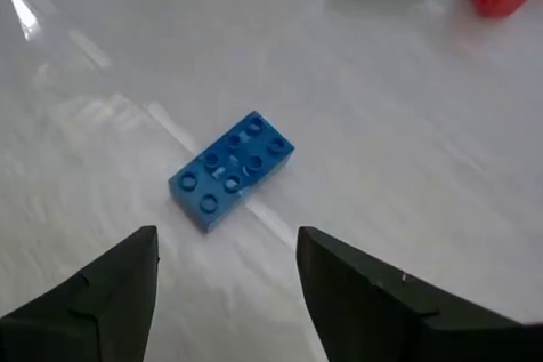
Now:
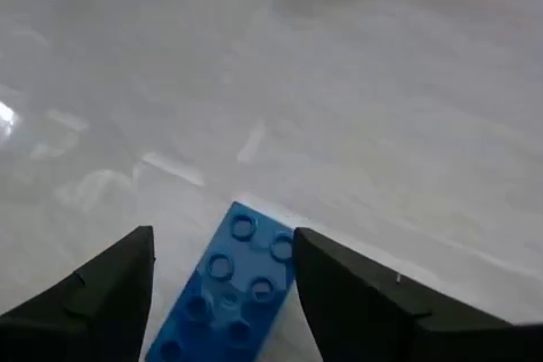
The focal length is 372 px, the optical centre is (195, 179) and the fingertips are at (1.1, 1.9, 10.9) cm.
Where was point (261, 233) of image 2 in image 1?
[266, 134]
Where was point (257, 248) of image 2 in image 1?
[260, 141]
